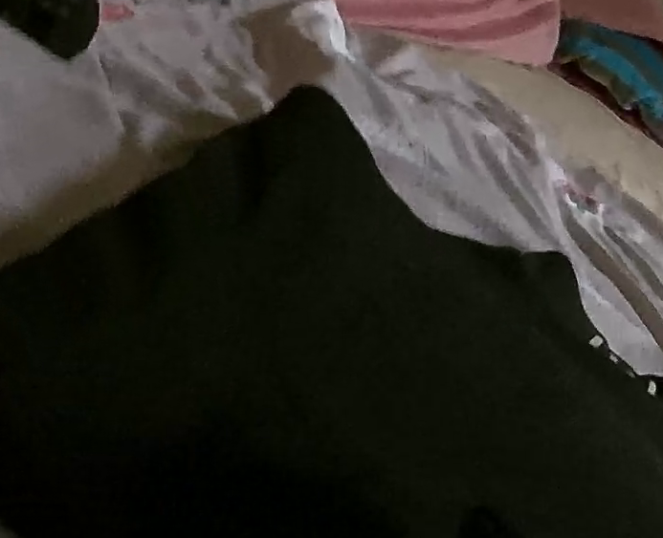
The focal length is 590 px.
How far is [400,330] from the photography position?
0.20m

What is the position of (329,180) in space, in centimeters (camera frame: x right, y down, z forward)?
(0.0, -3.6, 23.8)

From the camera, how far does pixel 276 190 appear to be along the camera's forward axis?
0.22 meters

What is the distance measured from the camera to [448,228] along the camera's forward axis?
30.5 centimetres

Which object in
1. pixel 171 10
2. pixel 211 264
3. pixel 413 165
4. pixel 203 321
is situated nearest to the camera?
pixel 203 321

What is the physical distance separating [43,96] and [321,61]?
0.22m

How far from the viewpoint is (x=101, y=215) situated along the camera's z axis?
6.80 inches

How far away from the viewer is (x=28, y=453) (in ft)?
0.37

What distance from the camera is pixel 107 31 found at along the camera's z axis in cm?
40.8

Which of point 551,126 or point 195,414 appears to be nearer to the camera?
point 195,414

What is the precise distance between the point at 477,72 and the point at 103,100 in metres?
0.76

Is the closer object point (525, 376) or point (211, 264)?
point (211, 264)

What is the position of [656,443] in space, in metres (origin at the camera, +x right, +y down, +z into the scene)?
(0.150, 0.071, 0.228)

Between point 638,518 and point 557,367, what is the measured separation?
73 millimetres

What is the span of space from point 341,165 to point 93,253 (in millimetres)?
116

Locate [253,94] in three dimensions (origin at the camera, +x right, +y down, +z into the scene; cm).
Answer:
(-4.5, -10.9, 35.0)

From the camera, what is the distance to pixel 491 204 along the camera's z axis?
37.6 cm

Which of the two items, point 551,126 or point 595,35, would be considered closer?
point 551,126

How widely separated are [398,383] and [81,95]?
220 millimetres

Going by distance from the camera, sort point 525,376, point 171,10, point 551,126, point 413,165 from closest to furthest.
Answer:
point 525,376
point 413,165
point 171,10
point 551,126

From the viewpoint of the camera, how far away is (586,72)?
1.41 m

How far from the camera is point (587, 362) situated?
25.0 cm

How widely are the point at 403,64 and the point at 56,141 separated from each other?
1.462 ft
